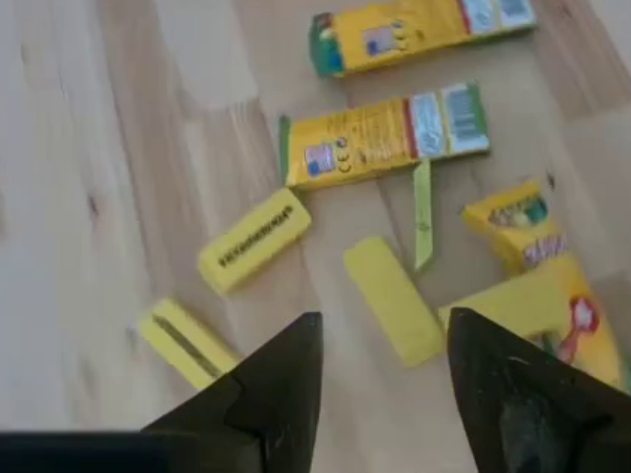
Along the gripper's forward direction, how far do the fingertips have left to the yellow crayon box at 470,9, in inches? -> It's 6.8 in.
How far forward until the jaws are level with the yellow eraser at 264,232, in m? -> 0.123 m in the pointing direction.
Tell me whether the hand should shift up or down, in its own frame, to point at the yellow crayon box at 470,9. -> Move up.
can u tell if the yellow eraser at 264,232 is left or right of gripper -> Left, as far as I can tell.
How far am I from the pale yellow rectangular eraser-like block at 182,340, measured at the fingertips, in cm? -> It measures 14.8 cm.
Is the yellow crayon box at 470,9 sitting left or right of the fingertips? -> My answer: right.
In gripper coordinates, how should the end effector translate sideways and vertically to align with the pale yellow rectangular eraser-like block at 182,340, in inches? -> Move 3.4 in left and 2.6 in down.
